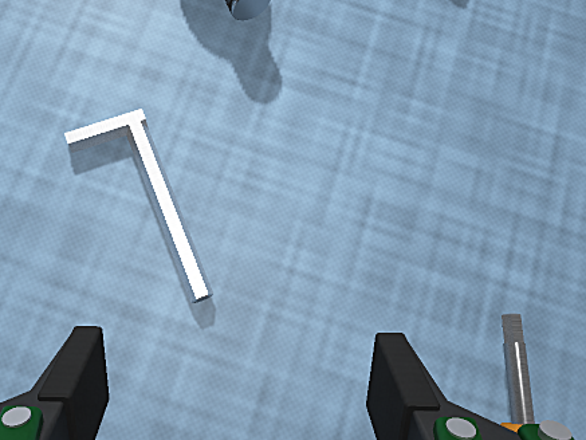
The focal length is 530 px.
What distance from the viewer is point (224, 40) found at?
219 millimetres

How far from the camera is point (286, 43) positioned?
0.734 feet

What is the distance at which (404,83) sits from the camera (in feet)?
0.75

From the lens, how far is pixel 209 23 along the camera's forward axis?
0.22m

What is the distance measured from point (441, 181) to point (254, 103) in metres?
0.08

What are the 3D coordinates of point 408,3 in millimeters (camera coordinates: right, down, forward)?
(48, -92, 241)

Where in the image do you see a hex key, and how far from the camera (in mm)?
(156,191), 187 mm

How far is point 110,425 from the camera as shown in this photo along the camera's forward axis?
0.17 meters

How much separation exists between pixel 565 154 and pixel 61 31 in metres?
0.21

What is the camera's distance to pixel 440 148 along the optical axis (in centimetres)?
22.2

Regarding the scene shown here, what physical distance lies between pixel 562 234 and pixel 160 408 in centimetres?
16.5

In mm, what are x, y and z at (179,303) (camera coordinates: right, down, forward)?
(-40, 30, 184)

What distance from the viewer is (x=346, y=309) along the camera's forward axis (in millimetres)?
195

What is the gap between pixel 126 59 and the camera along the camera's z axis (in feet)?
0.68
